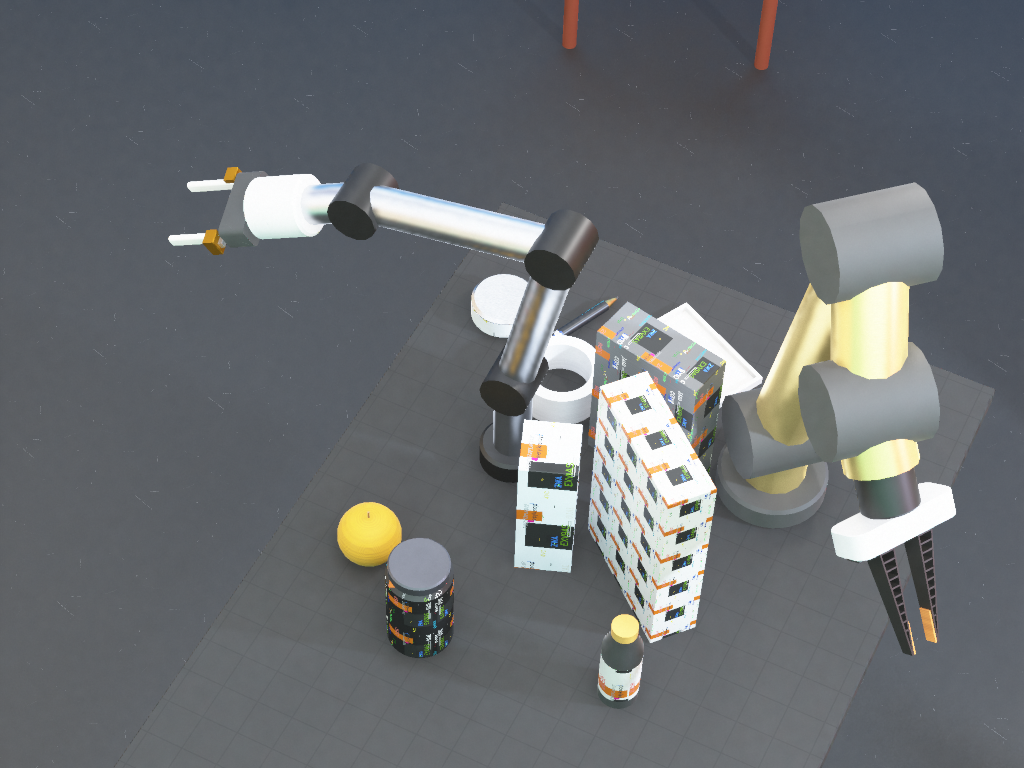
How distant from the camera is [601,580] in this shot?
2.66 metres

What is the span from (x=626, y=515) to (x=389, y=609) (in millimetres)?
286

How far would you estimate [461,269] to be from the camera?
9.694ft

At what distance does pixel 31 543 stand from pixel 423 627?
4.469 feet

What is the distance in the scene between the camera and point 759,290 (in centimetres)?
408.2

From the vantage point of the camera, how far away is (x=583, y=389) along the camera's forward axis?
277.3 centimetres

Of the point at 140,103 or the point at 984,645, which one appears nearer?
the point at 984,645

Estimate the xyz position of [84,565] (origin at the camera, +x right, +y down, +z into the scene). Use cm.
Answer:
(-69.5, 29.5, 368.0)

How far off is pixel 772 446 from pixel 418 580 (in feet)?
1.46

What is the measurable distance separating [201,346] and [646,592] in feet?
5.26

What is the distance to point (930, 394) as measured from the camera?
2254 millimetres

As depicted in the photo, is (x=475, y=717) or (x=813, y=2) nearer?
(x=475, y=717)

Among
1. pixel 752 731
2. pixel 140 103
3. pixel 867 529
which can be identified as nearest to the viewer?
pixel 867 529

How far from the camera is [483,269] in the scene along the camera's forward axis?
2956 mm

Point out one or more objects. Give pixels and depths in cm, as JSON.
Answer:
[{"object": "marker", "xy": [585, 318], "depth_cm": 289.1}, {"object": "jar", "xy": [419, 597], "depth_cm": 248.7}]

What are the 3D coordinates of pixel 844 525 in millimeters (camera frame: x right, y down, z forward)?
(340, 145, 2312)

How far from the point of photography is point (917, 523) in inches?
91.01

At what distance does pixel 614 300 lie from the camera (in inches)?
114.79
